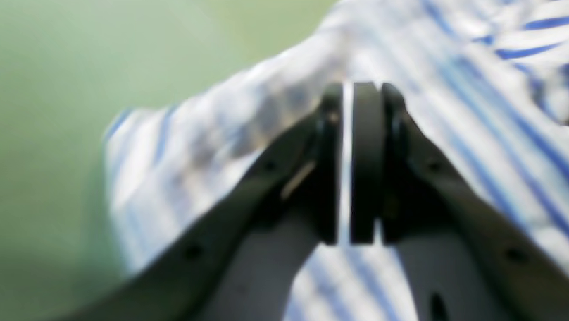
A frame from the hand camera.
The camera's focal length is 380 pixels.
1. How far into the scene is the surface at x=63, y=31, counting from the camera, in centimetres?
About 28.6 cm
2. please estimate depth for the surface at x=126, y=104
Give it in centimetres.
About 25.2 cm
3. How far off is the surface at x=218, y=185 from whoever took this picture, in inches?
About 7.7 in
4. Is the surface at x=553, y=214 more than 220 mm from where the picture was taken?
No
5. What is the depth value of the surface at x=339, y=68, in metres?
About 0.197 m
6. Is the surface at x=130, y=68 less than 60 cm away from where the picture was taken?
Yes
